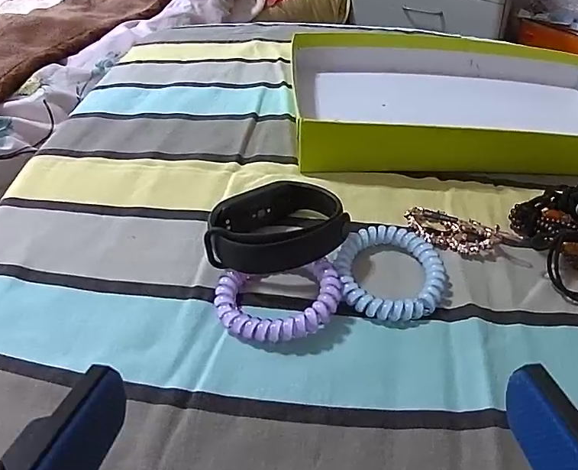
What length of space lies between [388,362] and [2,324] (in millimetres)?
176

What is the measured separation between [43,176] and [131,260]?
0.110 m

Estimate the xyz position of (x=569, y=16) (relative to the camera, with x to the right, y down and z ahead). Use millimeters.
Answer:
(827, -656, 1108)

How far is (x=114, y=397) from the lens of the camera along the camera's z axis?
0.105m

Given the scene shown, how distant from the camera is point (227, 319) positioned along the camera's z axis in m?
0.188

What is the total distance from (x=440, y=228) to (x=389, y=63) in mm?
192

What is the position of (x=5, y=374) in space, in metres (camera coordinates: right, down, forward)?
(-0.124, 0.060, 0.171)

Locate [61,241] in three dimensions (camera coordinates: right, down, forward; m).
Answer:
(-0.122, 0.003, 0.232)

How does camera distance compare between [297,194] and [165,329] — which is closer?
[165,329]

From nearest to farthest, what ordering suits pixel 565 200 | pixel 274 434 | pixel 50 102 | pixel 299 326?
pixel 274 434 < pixel 299 326 < pixel 565 200 < pixel 50 102

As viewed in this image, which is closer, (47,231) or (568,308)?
(568,308)

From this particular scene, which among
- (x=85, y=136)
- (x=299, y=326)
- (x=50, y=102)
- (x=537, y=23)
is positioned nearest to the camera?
(x=299, y=326)

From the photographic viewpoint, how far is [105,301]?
0.202 m

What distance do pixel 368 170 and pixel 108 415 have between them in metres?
0.207

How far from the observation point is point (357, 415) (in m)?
0.162

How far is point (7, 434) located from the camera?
15.0cm

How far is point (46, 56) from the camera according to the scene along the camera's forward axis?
0.552 metres

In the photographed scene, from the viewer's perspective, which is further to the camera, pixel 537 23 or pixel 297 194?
pixel 537 23

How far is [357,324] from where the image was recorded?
193mm

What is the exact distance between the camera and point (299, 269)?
8.50 inches

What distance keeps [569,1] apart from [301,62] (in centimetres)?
125.6

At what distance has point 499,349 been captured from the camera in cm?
18.0

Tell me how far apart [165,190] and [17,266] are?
0.094 meters
